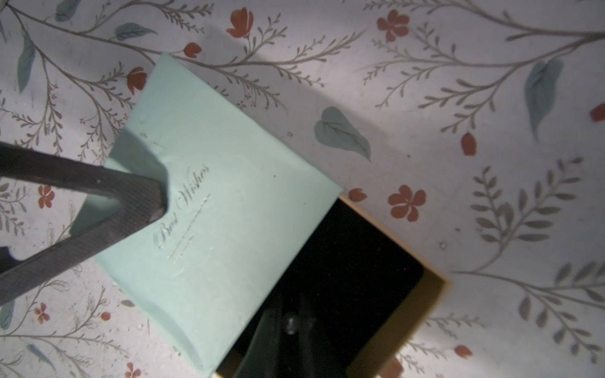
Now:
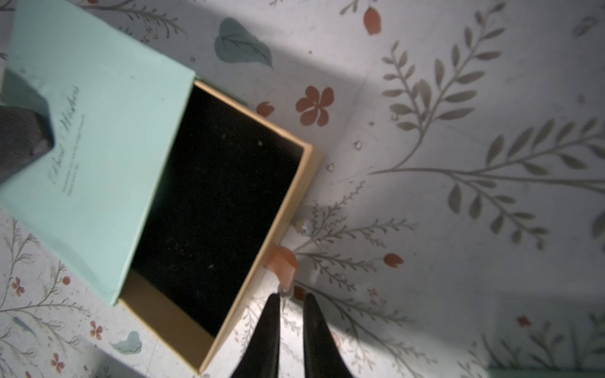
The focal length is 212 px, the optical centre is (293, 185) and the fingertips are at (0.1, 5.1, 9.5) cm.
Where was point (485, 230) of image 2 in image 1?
[548, 339]
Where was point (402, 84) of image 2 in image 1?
[489, 202]
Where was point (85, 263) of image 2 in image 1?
[183, 332]
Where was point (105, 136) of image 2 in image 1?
[231, 219]
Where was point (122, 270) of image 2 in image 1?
[224, 347]
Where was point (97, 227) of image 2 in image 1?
[205, 301]
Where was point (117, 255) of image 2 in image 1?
[221, 334]
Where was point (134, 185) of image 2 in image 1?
[256, 271]
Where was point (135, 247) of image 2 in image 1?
[242, 330]
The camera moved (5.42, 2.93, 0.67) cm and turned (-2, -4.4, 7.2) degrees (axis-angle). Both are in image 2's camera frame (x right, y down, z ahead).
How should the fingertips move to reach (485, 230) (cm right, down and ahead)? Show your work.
Same point in image 1: (548, 339)
Lens distortion: small
With the camera's turn undone = (548, 339) rotated by (2, 4.4, -7.2) degrees = (604, 307)
Disparity in x = 604 − 485 = 119 px
Pixels from centre = 604 − 293 = 311 px
Depth = (focal length × move right − pixels from centre × move ahead) ÷ disparity = (212 × 5.42 − 311 × 0.67) ÷ 119 = (1149.04 − 208.37) ÷ 119 = 940.67 ÷ 119 = 7.9 cm
Right of the camera = (x − centre x) × depth ÷ focal length = (485 − 293) × 7.9 ÷ 212 = 7.2 cm
Down from the camera = (y − centre y) × depth ÷ focal length = (230 − 185) × 7.9 ÷ 212 = 1.7 cm
From the fingertips = (right, down, depth) − fingertips = (7.2, 1.7, 7.9) − (0.1, 5.1, 9.5) = (7.1, -3.4, -1.6) cm
Between the fingers? no
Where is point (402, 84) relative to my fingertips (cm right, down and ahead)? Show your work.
Same point in image 1: (489, 202)
Lens distortion: small
With the camera's turn undone = (489, 202) rotated by (2, 4.4, -7.2) degrees = (522, 168)
Disparity in x = 522 − 402 = 120 px
Pixels from centre = 522 − 293 = 229 px
Depth = (focal length × move right − pixels from centre × move ahead) ÷ disparity = (212 × 5.42 − 229 × 0.67) ÷ 120 = (1149.04 − 153.43) ÷ 120 = 995.61 ÷ 120 = 8.3 cm
Right of the camera ≈ 4.3 cm
Down from the camera ≈ -3.7 cm
From the fingertips = (right, down, depth) − fingertips = (4.3, -3.7, 8.3) − (0.1, 5.1, 9.5) = (4.2, -8.8, -1.2) cm
Between the fingers? no
